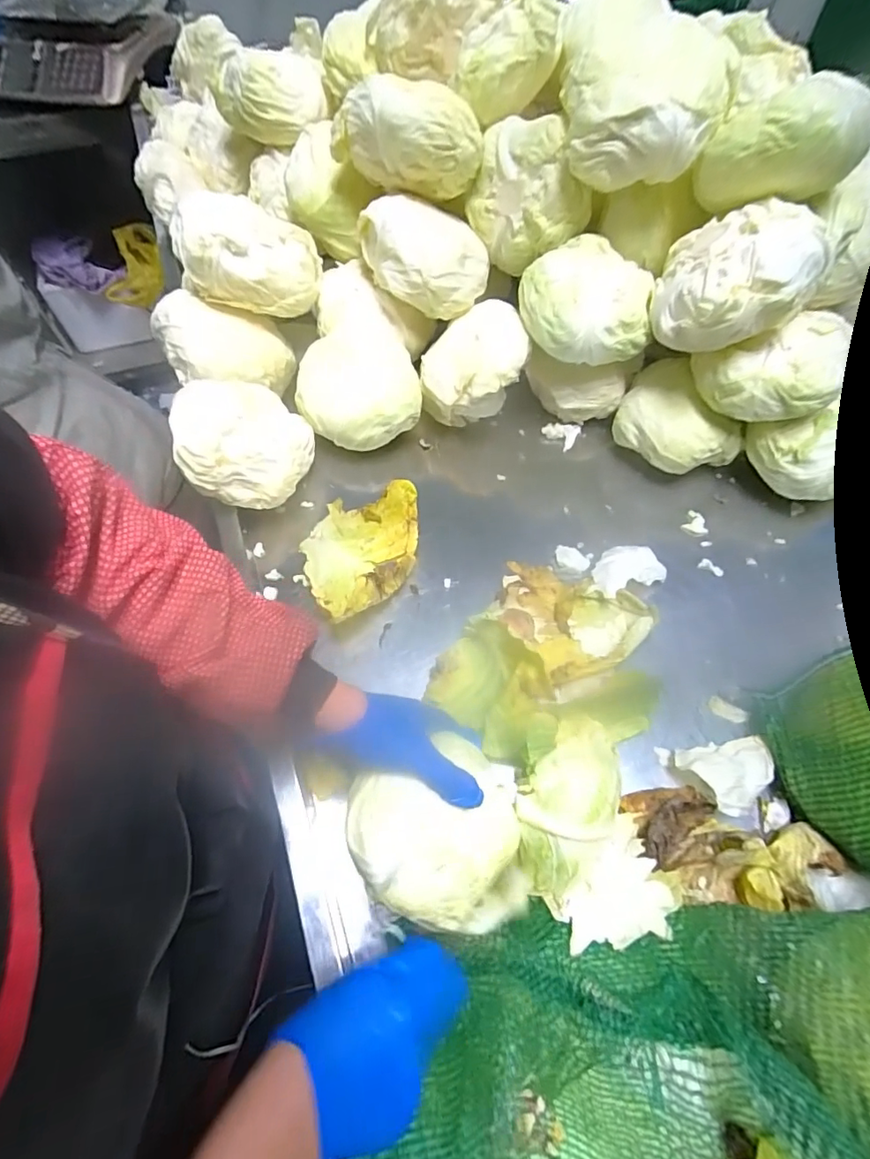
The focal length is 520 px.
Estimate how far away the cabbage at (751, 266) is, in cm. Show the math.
Opposite edges: (649, 313), (830, 240)
Actual size ≈ 19.4 cm
Size in the image = √((830 − 649)² + (313 − 240)²) = 195 px
Distance from the camera = focal length × actual size ÷ size in the image = 520 × 19.4 ÷ 195 = 51.7 cm
